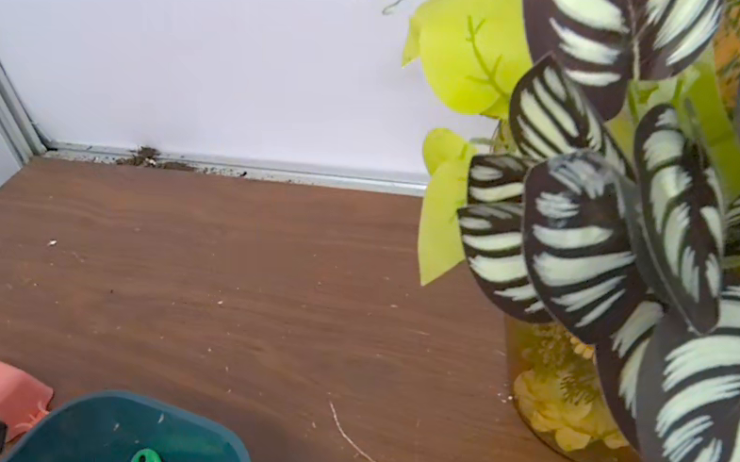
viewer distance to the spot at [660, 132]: 171 mm
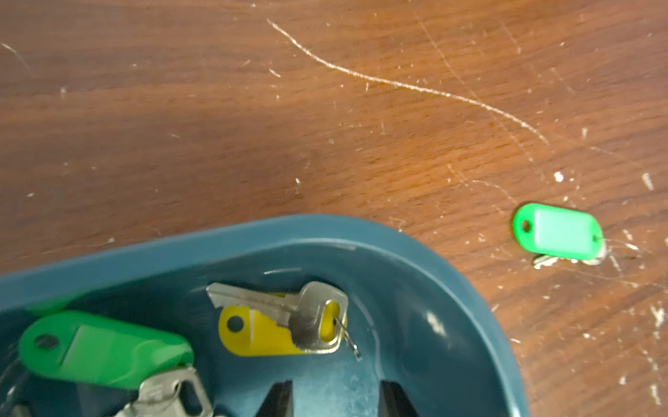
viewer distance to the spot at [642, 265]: 172 mm
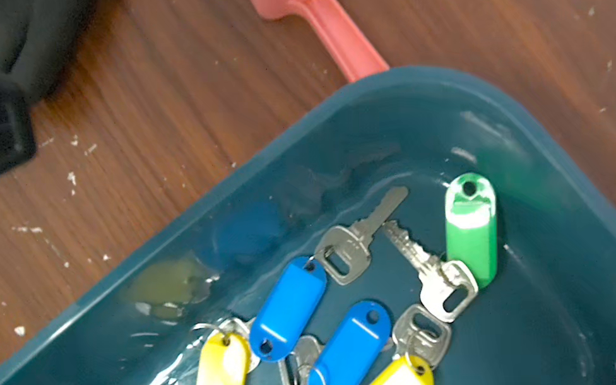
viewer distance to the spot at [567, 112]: 210 mm
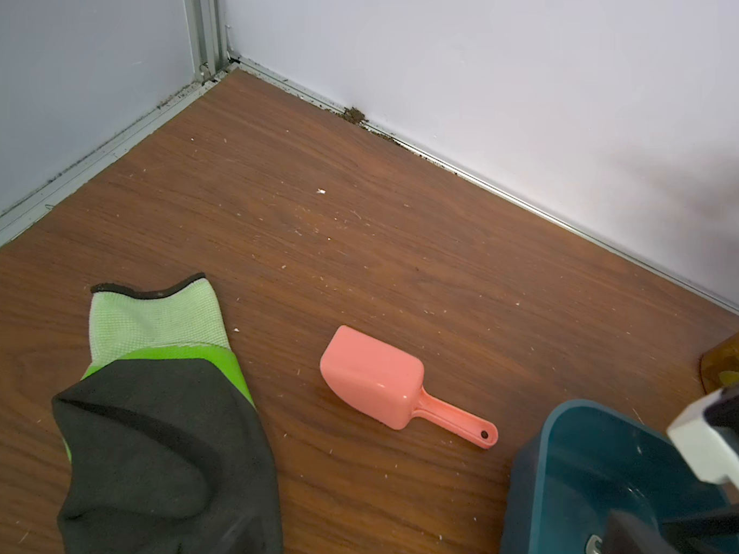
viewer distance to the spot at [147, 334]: 280 mm
